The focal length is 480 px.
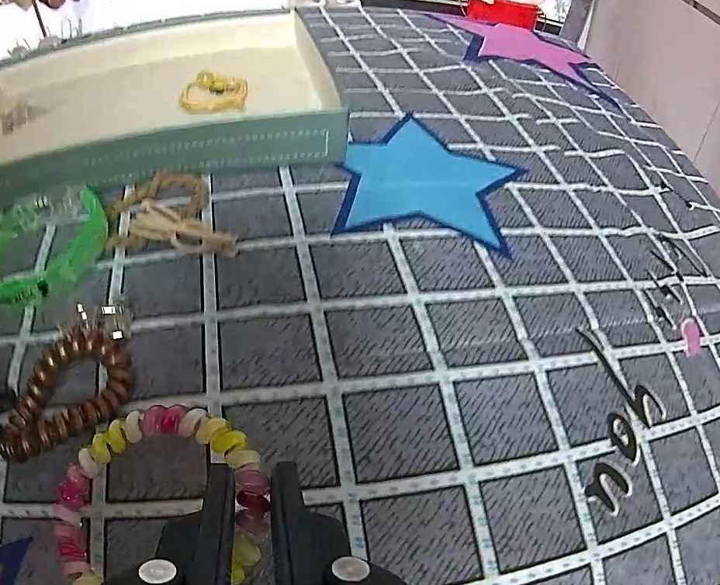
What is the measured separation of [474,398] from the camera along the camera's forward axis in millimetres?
175

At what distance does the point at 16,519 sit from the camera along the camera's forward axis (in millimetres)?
120

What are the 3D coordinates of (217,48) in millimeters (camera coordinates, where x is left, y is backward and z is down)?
(110, -367, -218)

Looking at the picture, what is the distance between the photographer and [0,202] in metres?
0.22

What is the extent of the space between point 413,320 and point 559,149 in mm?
201

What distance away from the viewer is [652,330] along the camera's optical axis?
8.32 inches

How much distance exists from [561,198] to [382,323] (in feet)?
0.51

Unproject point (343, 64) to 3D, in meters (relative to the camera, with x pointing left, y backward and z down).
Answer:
(0.005, -0.364, -0.189)

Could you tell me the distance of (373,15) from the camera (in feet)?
1.52

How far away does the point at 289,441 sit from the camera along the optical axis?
15.6cm

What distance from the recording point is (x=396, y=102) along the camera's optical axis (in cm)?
32.2

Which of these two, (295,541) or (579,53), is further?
(579,53)

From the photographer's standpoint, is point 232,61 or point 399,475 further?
point 232,61

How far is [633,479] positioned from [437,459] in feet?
0.29

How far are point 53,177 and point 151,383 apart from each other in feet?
0.47

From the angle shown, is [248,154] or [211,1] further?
[211,1]

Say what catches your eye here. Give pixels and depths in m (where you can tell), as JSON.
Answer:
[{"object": "small silver charm", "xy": [105, 319], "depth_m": 0.176}, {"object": "brown coiled hair tie", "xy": [70, 392]}, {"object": "pink-and-yellow beaded bracelet", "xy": [160, 427]}]

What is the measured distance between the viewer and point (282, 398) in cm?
16.6
